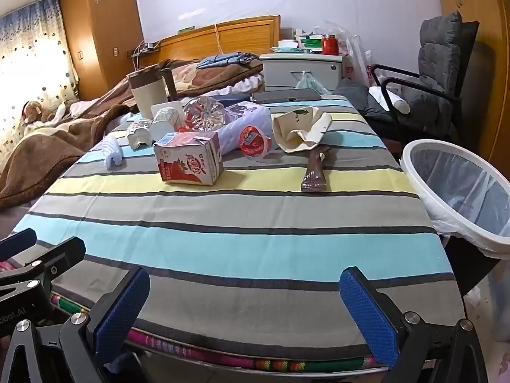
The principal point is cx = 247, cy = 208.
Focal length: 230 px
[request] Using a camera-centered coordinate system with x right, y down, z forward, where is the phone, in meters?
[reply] [0.102, -0.256, 0.487]
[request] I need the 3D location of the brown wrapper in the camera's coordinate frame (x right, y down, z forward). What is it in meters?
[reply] [0.076, -0.030, 0.227]
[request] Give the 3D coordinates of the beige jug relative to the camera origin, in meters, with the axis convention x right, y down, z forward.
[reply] [-0.217, -0.274, 0.457]
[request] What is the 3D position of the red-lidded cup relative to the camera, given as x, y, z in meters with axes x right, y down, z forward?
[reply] [0.015, -0.081, 0.280]
